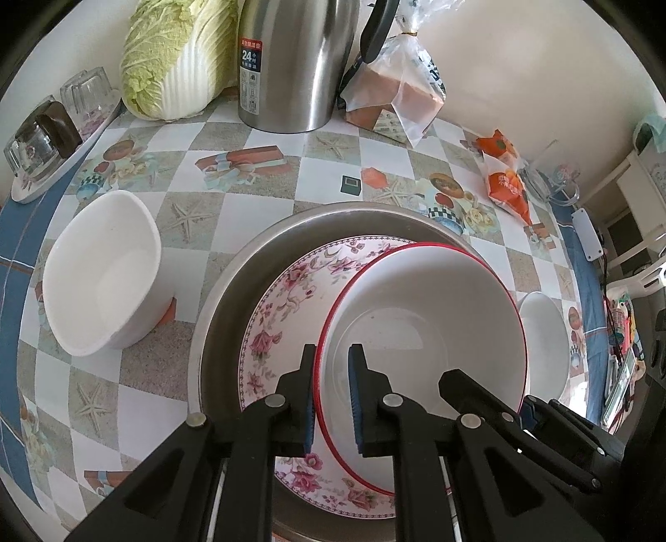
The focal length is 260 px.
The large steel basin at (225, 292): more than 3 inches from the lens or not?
Yes

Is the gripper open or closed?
Partly open, around a bowl's rim

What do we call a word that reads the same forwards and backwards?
A word that reads the same both ways is called a palindrome.

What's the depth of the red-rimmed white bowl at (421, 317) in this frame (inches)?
6.0 inches.

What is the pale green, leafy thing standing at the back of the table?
It is a head of napa cabbage.

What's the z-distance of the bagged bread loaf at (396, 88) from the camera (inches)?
Looks like 8.4 inches.

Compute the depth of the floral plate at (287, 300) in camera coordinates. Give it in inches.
Depth: 6.0 inches.

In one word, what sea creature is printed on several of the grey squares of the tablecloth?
Starfish

